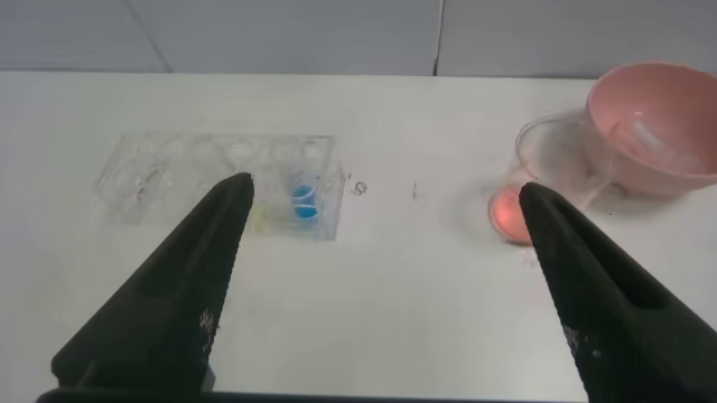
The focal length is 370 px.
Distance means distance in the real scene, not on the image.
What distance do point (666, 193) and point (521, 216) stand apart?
0.129 metres

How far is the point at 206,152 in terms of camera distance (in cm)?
46.0

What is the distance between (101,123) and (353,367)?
49.3 centimetres

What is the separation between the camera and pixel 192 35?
0.494 metres

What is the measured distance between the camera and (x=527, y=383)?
30.4 cm

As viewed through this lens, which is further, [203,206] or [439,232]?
[439,232]

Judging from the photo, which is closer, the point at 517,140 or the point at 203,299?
the point at 203,299

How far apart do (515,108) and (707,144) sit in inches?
7.59

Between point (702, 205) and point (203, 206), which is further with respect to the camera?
point (702, 205)

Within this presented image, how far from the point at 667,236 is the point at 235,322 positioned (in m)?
0.434

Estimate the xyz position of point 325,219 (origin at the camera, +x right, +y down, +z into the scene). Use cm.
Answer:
(-3.3, 1.6, 40.0)

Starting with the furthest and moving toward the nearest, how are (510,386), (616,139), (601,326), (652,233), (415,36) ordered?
1. (415,36)
2. (616,139)
3. (652,233)
4. (510,386)
5. (601,326)

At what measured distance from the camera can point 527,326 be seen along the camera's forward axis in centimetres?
32.6

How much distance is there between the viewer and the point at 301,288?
1.197 ft

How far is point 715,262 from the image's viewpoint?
0.341 meters

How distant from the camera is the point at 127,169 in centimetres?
47.1

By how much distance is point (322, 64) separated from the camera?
0.511 m

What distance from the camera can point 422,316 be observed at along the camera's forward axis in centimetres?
33.9

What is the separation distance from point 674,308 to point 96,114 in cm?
66.1

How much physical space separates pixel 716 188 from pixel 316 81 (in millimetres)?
486

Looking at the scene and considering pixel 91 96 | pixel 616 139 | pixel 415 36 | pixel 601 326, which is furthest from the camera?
pixel 91 96

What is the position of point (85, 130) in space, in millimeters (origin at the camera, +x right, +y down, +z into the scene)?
(-389, -108, 518)

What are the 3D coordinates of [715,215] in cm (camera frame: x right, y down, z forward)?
(36.3, 1.0, 36.4)
